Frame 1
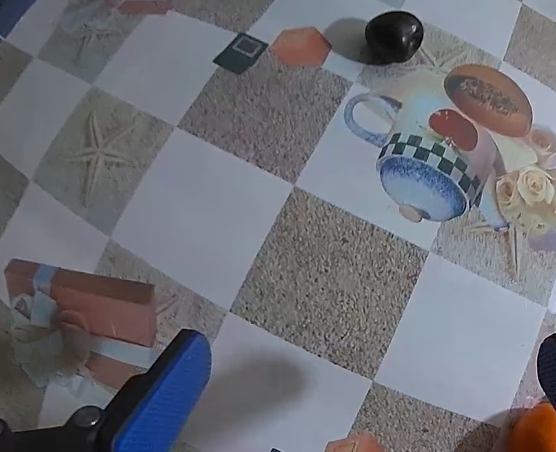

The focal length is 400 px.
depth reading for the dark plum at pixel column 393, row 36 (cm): 17
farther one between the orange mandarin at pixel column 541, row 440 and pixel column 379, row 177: pixel column 379, row 177
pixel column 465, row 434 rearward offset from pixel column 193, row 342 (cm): 3
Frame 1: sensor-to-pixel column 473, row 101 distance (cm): 18
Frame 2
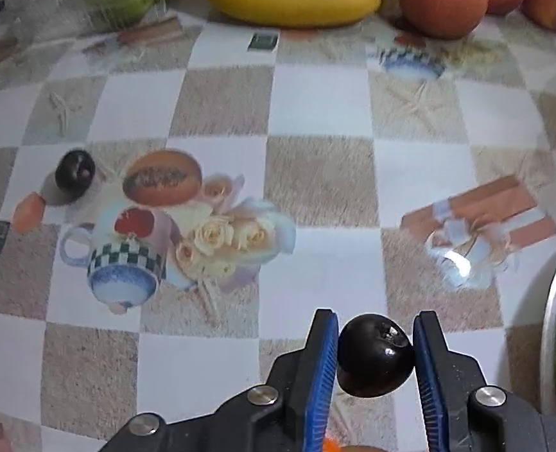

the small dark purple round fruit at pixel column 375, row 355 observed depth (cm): 11
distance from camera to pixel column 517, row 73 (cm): 27
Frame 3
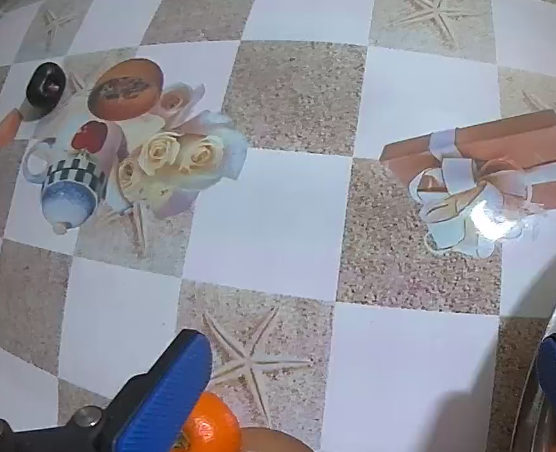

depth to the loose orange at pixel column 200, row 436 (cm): 12
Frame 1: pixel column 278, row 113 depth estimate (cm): 19
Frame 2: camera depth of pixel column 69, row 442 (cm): 18
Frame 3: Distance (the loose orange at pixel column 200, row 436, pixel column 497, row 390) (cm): 12
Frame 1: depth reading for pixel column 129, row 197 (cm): 18
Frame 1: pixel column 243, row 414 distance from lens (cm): 15
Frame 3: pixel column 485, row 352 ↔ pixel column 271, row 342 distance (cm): 9
